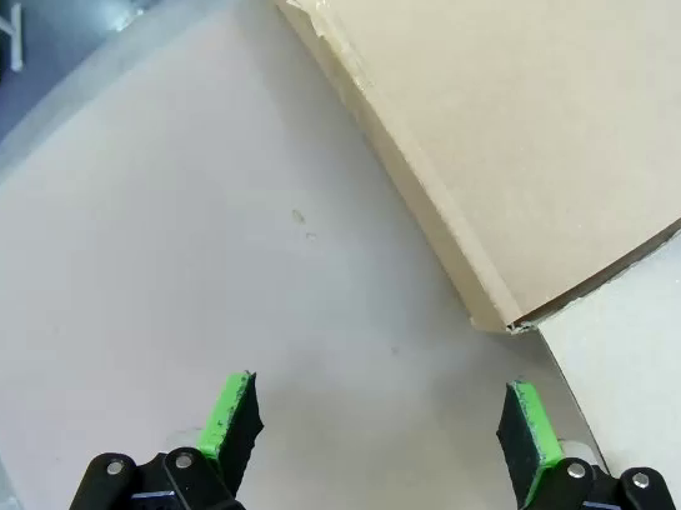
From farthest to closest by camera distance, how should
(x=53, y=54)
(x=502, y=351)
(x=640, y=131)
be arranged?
(x=53, y=54) > (x=502, y=351) > (x=640, y=131)

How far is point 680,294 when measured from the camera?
11.4 centimetres

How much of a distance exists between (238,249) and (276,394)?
0.281ft

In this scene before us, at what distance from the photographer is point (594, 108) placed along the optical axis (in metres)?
0.120

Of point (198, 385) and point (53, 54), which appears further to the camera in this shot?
point (53, 54)

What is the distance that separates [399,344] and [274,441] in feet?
0.295

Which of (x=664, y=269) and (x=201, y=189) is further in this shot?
(x=201, y=189)

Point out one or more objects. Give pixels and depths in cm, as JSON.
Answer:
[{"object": "box wall", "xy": [534, 133], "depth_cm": 12.6}]

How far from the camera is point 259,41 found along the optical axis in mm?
278

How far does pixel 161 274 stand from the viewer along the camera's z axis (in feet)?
0.872

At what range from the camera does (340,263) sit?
0.247 metres

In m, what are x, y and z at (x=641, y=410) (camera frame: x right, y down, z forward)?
(0.092, 0.046, 0.111)

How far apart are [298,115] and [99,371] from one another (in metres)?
0.210

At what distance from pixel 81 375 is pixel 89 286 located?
0.202 ft

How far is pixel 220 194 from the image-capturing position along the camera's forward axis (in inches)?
10.47

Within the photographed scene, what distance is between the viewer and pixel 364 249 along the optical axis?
24.5 centimetres

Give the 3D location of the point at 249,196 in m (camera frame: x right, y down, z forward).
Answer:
(-0.054, -0.034, 0.262)

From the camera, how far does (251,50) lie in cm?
27.8
